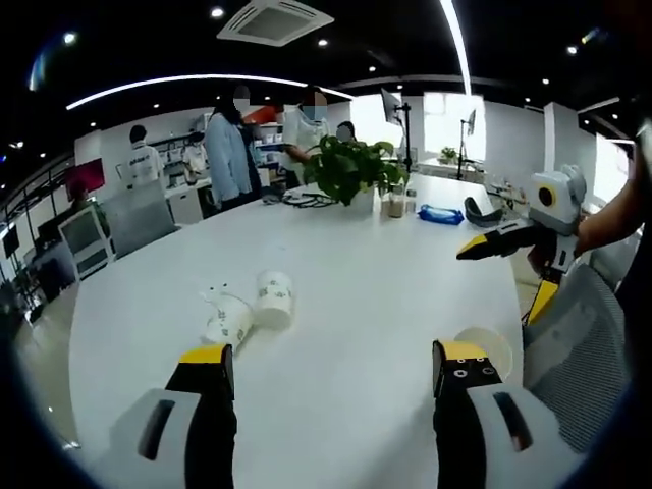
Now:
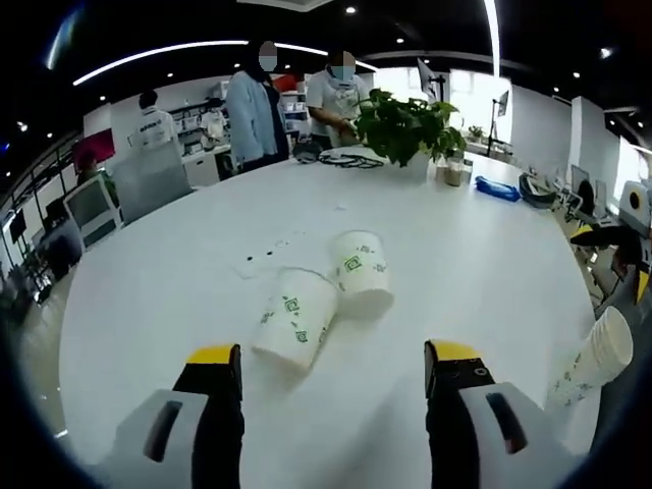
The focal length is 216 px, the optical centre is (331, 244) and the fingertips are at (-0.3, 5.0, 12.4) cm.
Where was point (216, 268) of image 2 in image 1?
[189, 295]
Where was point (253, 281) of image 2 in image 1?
[209, 304]
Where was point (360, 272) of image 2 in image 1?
[266, 298]
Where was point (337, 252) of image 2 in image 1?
[259, 284]
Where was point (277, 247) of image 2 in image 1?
[231, 280]
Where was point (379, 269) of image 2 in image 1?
[279, 295]
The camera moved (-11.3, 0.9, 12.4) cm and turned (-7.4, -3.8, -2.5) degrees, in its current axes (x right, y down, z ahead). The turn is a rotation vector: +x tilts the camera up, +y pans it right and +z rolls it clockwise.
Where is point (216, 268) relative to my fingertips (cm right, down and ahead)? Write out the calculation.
In image 1: (189, 295)
Lens distortion: too large to triangulate
Depth ≈ 31.4 cm
Right of the camera ≈ -18.7 cm
Down from the camera ≈ 4.0 cm
Offset = (right, down, depth) − fingertips = (-18.7, 4.0, 31.4) − (-0.3, 5.0, 12.4) = (-18.4, -1.0, 19.0) cm
Between the fingers? no
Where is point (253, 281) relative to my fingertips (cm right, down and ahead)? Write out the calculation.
In image 1: (209, 304)
Lens distortion: too large to triangulate
Depth ≈ 28.8 cm
Right of the camera ≈ -11.0 cm
Down from the camera ≈ 5.3 cm
Offset = (right, down, depth) − fingertips = (-11.0, 5.3, 28.8) − (-0.3, 5.0, 12.4) = (-10.7, 0.3, 16.4) cm
Between the fingers? no
